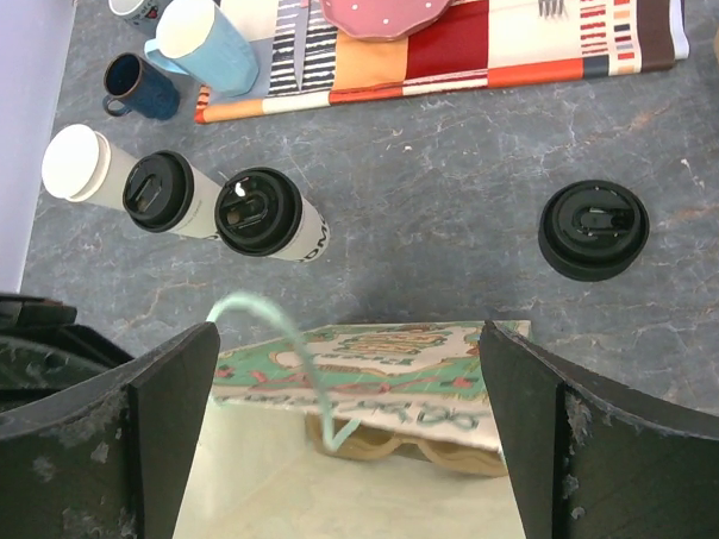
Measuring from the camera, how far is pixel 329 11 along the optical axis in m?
0.576

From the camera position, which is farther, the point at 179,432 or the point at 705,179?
the point at 705,179

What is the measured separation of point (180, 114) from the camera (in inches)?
25.80

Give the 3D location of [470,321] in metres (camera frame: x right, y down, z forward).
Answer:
(0.112, 0.053, 0.470)

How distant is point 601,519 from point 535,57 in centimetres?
51.0

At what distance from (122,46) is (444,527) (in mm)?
795

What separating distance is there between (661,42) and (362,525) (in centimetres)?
50.7

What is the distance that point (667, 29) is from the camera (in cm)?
45.2

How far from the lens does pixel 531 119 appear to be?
1.593ft

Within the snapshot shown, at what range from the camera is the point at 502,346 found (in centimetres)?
12.8

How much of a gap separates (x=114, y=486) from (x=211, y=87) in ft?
1.920

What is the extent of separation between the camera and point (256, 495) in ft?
1.145

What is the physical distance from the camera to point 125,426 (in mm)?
90

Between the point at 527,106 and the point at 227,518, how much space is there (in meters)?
0.469

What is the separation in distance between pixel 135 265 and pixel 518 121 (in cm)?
52.2

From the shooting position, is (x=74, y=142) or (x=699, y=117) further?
(x=74, y=142)

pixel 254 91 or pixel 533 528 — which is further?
pixel 254 91

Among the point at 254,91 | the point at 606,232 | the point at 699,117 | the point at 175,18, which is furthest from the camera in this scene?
the point at 254,91

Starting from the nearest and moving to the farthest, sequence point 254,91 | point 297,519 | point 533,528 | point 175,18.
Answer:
point 533,528 < point 297,519 < point 175,18 < point 254,91

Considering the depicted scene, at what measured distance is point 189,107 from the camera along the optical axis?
651mm

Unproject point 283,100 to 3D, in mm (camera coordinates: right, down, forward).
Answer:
(-96, -214, 585)

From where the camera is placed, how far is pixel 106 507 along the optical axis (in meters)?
0.083

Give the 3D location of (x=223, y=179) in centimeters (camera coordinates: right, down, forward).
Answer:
(-18.0, -11.9, 61.0)
